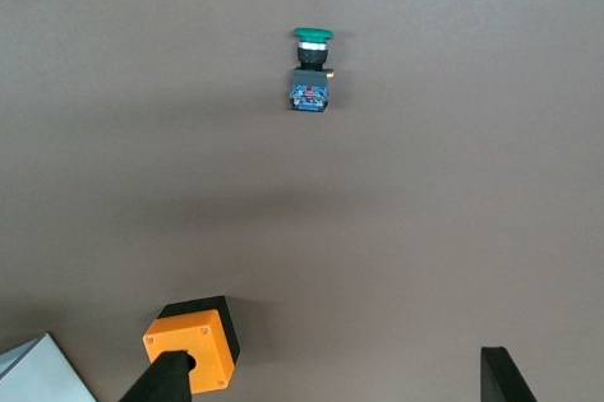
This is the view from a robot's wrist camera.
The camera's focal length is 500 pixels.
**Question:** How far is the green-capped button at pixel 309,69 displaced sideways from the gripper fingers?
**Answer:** 43 mm left

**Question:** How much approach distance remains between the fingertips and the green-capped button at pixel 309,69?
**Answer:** approximately 334 mm

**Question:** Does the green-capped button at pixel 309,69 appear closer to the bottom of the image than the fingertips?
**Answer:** no

